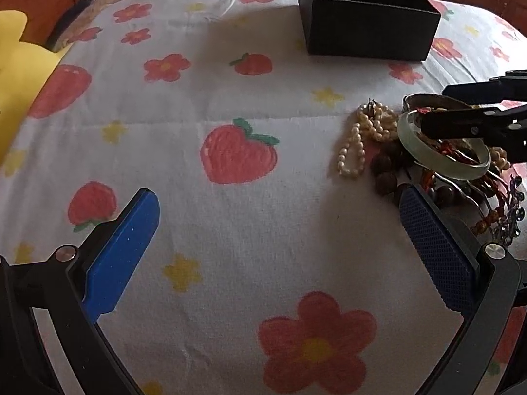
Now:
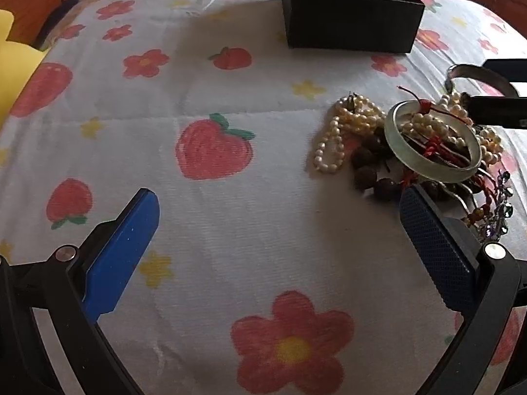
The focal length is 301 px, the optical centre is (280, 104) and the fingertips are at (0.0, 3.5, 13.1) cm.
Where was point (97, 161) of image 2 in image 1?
[120, 165]
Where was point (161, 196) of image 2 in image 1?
[187, 200]
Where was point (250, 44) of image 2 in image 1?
[269, 50]
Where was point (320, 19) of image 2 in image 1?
[340, 28]
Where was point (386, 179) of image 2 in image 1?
[406, 185]
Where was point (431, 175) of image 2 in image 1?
[446, 178]
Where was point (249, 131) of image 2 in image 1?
[273, 136]
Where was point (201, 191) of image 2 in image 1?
[227, 196]
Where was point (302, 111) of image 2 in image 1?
[323, 118]
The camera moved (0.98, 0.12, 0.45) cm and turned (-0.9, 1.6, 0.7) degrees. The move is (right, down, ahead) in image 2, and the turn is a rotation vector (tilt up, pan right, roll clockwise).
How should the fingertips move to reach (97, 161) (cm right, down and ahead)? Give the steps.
Same point in image 1: (120, 165)
Lens distortion: too large to triangulate
Depth by eye ≈ 16.5 cm
Right of the camera ≈ -11.7 cm
Down from the camera ≈ 3.7 cm
Offset = (right, down, depth) − fingertips = (-11.7, 3.7, 16.5) − (0.0, 3.5, 13.1) = (-11.7, 0.2, 3.4) cm
Would closing now pinch that exact spot? no
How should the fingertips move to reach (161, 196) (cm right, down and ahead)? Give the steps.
Same point in image 1: (187, 200)
Lens distortion: too large to triangulate
Depth by eye ≈ 15.4 cm
Right of the camera ≈ -6.6 cm
Down from the camera ≈ 5.1 cm
Offset = (right, down, depth) − fingertips = (-6.6, 5.1, 15.4) − (0.0, 3.5, 13.1) = (-6.6, 1.6, 2.3) cm
Would closing now pinch that exact spot? no
